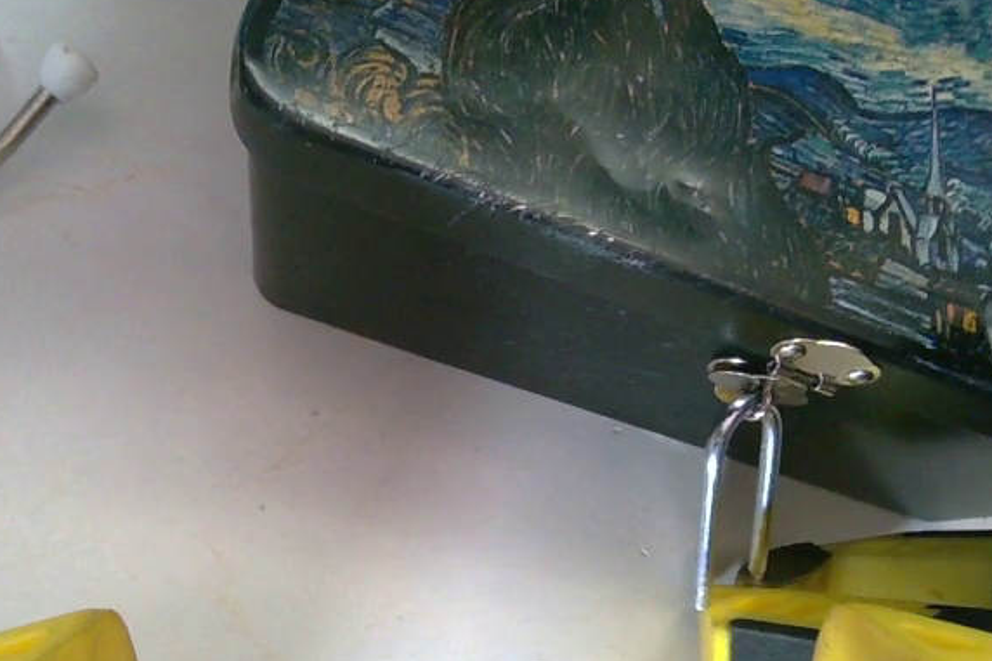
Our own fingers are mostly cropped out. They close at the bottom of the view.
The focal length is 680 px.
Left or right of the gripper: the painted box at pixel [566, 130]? Right, judging by the image.
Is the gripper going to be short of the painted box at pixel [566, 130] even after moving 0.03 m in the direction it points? Yes.
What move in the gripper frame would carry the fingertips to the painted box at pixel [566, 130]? You'd move 0.017 m right, 0.061 m up and 0.061 m forward.
